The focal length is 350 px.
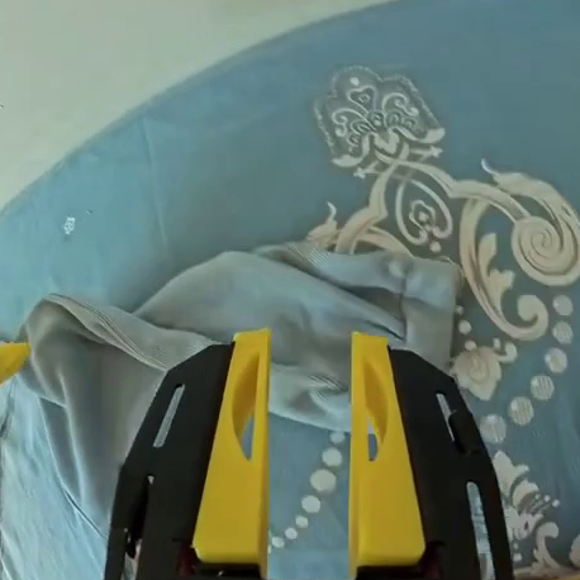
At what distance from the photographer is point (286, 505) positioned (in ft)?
0.782

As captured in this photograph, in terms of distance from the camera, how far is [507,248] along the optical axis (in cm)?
23.4

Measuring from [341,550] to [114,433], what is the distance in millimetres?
234

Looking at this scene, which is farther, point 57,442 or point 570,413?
point 57,442

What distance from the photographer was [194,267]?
0.303 meters

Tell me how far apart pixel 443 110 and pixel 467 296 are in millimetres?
171

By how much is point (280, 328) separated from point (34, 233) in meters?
0.419

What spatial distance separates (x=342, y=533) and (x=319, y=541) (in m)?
0.020

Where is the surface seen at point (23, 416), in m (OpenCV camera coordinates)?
(-0.352, 0.149, 0.368)

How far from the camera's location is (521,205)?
237mm

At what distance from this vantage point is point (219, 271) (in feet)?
0.955

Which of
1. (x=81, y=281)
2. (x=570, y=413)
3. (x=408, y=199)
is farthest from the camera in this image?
(x=81, y=281)

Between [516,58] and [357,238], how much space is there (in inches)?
9.99

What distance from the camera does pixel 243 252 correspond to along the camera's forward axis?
30.7 cm

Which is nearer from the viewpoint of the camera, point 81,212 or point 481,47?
point 481,47

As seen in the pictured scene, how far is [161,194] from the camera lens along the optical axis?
36.0 cm

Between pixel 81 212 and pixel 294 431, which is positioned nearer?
pixel 294 431

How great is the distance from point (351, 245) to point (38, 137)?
488 mm

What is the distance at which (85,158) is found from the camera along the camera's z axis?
1.431 feet

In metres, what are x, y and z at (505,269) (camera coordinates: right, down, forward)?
(0.157, -0.020, 0.231)

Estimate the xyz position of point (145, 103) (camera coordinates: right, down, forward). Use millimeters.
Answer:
(-192, -252, 423)

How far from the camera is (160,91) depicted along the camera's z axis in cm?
42.1

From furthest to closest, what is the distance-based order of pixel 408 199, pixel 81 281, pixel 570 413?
pixel 81 281 → pixel 408 199 → pixel 570 413
